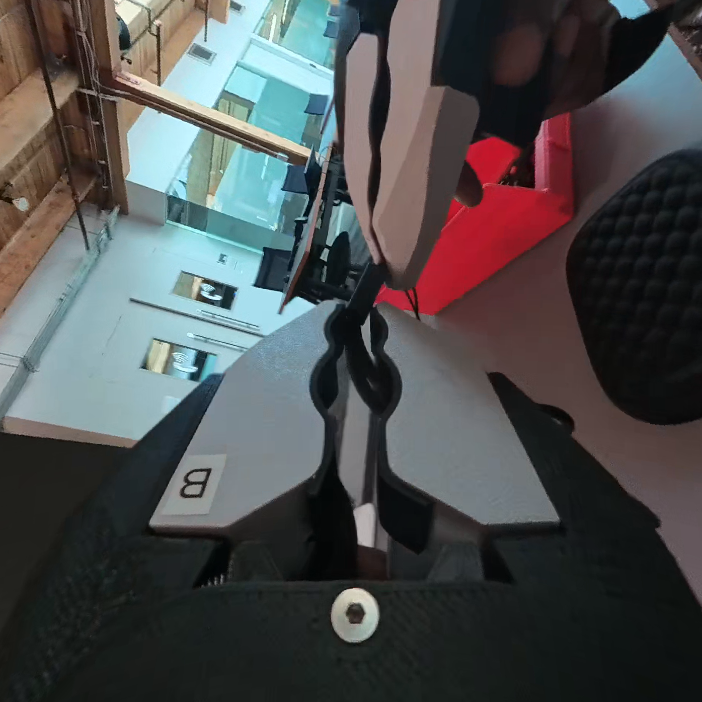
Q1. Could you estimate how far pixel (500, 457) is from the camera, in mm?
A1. 74 millimetres

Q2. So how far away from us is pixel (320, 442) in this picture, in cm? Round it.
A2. 8 centimetres

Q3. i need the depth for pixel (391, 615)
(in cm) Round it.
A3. 5 centimetres

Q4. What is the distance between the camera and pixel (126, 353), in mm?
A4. 4863 millimetres

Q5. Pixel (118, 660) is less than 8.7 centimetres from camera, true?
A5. yes

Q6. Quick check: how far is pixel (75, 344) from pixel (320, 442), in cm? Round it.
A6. 557 centimetres

